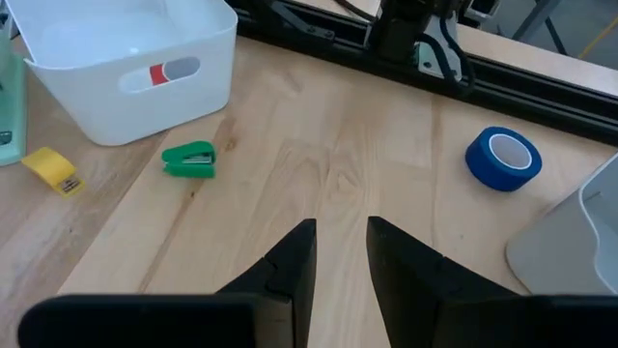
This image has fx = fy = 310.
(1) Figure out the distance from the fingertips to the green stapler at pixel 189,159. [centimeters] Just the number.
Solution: 16.8
